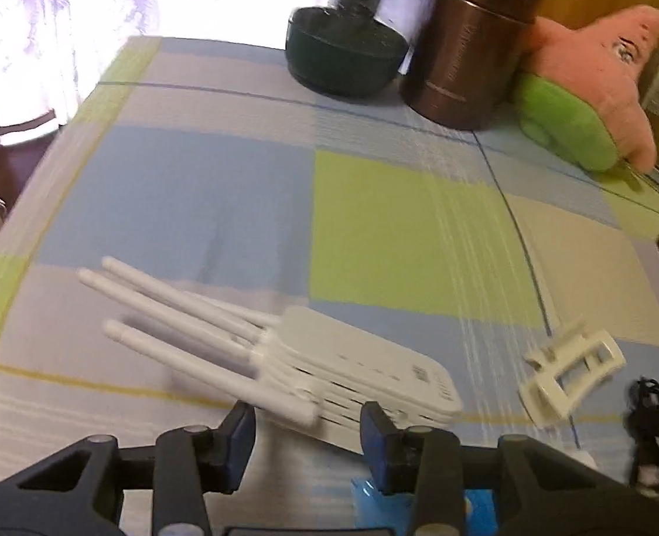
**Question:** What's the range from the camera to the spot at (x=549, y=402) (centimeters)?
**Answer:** About 22.4cm from the camera.

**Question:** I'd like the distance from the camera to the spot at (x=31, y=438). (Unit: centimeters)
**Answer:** Roughly 16.5cm.

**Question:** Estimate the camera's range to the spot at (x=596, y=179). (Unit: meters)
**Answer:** 0.459m from the camera.

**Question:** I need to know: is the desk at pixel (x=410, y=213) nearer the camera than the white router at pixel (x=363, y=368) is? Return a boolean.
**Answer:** False

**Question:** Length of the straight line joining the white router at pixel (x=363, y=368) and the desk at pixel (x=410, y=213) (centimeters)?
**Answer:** That's roughly 17.3cm.

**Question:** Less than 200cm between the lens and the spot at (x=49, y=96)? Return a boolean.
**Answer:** True

